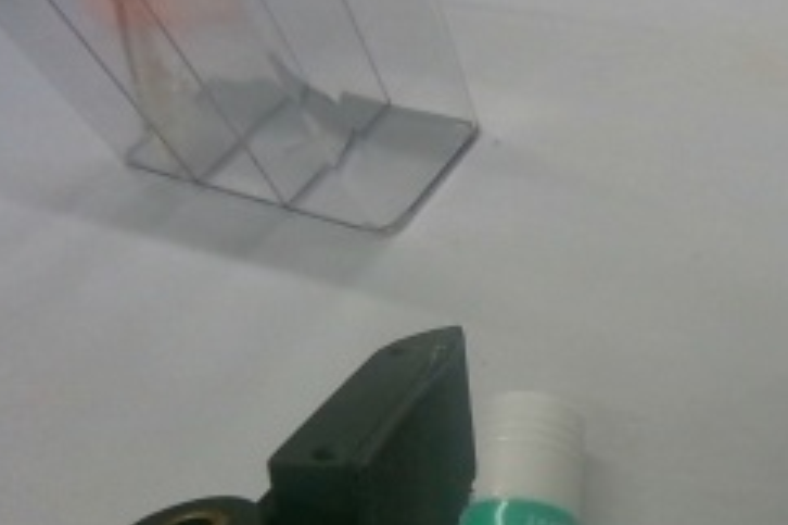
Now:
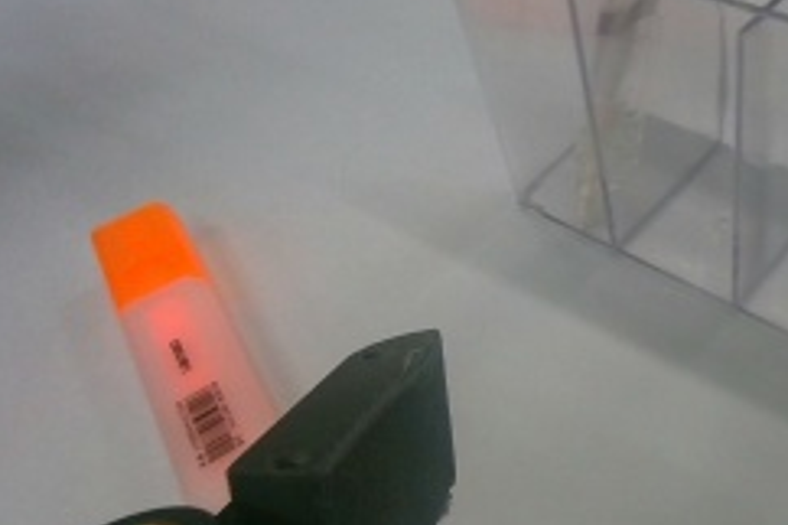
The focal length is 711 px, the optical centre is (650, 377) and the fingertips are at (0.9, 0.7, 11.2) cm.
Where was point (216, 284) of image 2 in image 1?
out of view
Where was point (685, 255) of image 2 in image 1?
[256, 178]
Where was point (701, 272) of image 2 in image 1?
[264, 187]
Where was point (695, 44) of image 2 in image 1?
out of view
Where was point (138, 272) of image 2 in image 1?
out of view
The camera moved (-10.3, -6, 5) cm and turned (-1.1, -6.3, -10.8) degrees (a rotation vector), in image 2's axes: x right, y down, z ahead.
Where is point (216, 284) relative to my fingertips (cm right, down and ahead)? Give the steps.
Same point in image 1: out of view, so can't triangulate
Depth ≈ 21.6 cm
Right of the camera = (x - centre x) · depth / focal length = (216 - 650) · 21.6 / 711 = -13.2 cm
Down from the camera = (y - centre y) · depth / focal length = (284 - 377) · 21.6 / 711 = -2.8 cm
Offset = (right, down, depth) - fingertips = (-13.2, -2.8, 21.6) - (0.9, 0.7, 11.2) = (-14.1, -3.5, 10.4) cm
Is that point where the fingertips would close? no
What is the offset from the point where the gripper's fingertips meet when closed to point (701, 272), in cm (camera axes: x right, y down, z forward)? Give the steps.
Same point in image 1: (264, 187)
Lens distortion: small
Corrected for the turn = (264, 187) rotated by (1.1, 6.3, 10.8) degrees = (398, 123)
Disparity in x = 398 - 701 = -303 px
Pixels from centre = 398 - 650 = -252 px
Depth = (focal length · move right - pixels from centre · move ahead) / disparity = (711 · (-10.3) - (-252) · 5) / (-303) = (-7323.3 - (-1260)) / (-303) = -6063.3 / (-303) = 20.0 cm
Right of the camera = (x - centre x) · depth / focal length = (701 - 650) · 20.0 / 711 = 1.4 cm
Down from the camera = (y - centre y) · depth / focal length = (272 - 377) · 20.0 / 711 = -3.0 cm
Offset = (right, down, depth) - fingertips = (1.4, -3.0, 20.0) - (0.9, 0.7, 11.2) = (0.5, -3.7, 8.8) cm
Is that point where the fingertips would close? no
